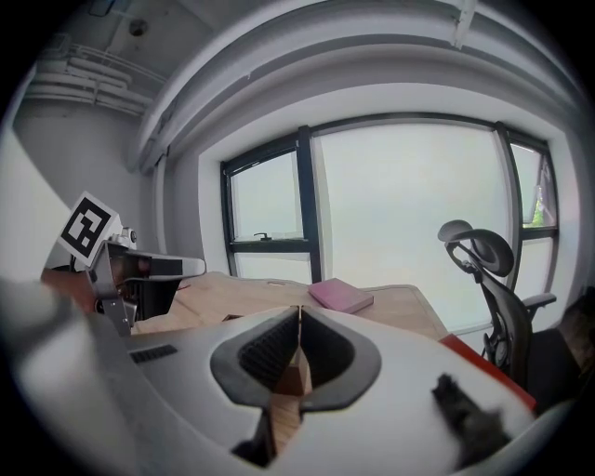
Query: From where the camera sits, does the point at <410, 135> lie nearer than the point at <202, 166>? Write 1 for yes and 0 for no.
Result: 1
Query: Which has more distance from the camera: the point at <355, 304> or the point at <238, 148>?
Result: the point at <238, 148>
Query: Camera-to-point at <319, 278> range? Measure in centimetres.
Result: roughly 99 cm
